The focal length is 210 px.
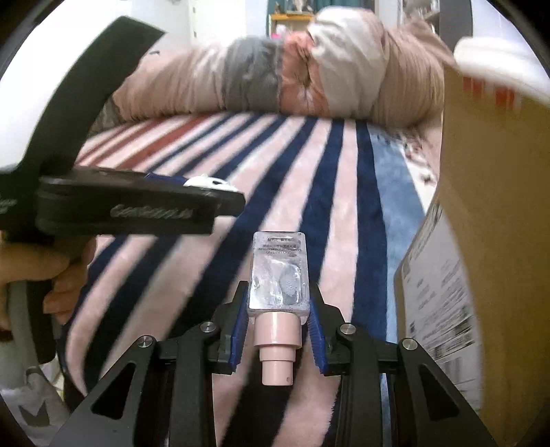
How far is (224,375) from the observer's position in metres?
0.12

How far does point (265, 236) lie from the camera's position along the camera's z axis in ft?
0.41

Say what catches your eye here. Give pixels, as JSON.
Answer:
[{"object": "clear bottle", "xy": [278, 275]}, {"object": "cardboard box", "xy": [495, 220]}]

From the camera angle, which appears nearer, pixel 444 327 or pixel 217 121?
pixel 444 327

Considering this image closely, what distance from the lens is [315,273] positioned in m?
0.18

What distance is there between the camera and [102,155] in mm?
377

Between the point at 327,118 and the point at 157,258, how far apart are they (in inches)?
20.32

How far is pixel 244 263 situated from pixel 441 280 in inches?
6.03

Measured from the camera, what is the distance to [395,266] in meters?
0.18

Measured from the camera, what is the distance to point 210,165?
304 mm

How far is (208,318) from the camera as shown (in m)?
0.15

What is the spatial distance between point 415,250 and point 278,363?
12.2cm

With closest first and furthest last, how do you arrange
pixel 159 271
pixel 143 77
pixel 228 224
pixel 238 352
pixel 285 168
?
pixel 238 352 → pixel 159 271 → pixel 228 224 → pixel 285 168 → pixel 143 77

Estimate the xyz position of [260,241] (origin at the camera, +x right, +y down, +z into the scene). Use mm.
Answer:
(-9, 4, 124)

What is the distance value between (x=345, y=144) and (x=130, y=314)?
42.5 centimetres

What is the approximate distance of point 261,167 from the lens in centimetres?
29.5

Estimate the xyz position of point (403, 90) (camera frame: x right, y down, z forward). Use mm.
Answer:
(307, -345, 347)

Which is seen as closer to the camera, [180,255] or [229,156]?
[180,255]
